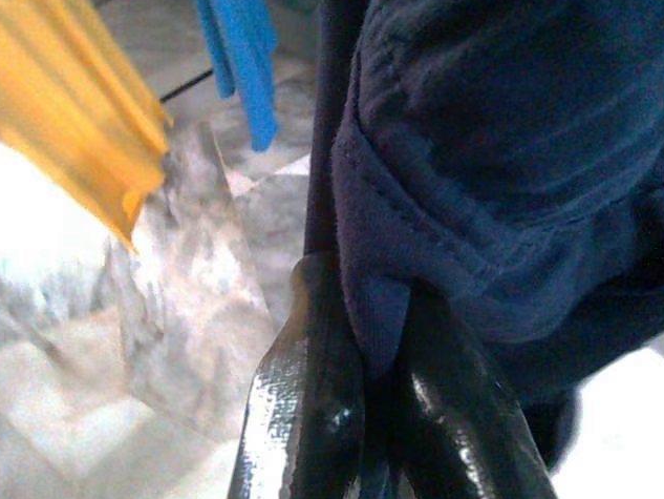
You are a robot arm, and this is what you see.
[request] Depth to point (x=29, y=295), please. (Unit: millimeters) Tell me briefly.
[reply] Relative to the camera, point (x=29, y=295) sits at a depth of 946mm.
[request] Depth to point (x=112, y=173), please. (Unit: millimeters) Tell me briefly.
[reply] Relative to the camera, point (x=112, y=173) sits at a depth of 801mm.
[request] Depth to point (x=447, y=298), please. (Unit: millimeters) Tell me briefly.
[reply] Relative to the camera, point (x=447, y=298) sits at a depth of 67mm.
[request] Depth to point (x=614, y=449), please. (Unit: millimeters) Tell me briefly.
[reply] Relative to the camera, point (x=614, y=449) sits at a depth of 677mm.
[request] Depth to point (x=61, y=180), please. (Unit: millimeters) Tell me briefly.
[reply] Relative to the camera, point (x=61, y=180) sits at a depth of 683mm.
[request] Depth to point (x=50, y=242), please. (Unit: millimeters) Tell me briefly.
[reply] Relative to the camera, point (x=50, y=242) sits at a depth of 1016mm.
